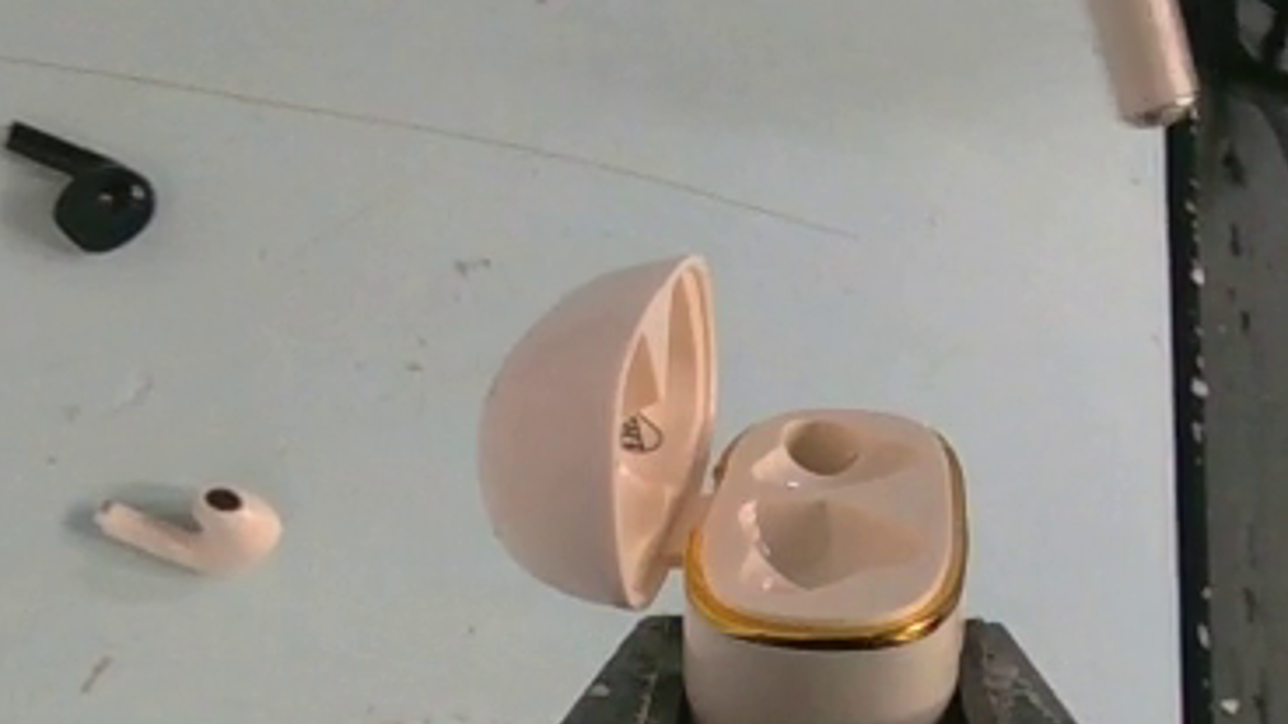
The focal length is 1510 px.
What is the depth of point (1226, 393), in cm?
40.3
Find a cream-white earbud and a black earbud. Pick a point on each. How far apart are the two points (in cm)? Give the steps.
Cream-white earbud: pixel (225, 536), depth ~ 27.9 cm
Black earbud: pixel (103, 204), depth ~ 28.6 cm
Difference in the image plane ~ 6.8 cm
Depth difference = 28.6 - 27.9 = 0.7 cm
Straight-line distance = sqrt(difference in the image plane**2 + depth difference**2) = sqrt(6.8**2 + 0.7**2) = 6.8 cm
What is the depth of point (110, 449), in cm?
28.2
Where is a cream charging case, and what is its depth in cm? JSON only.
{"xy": [813, 533], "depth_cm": 12.4}
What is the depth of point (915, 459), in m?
0.132
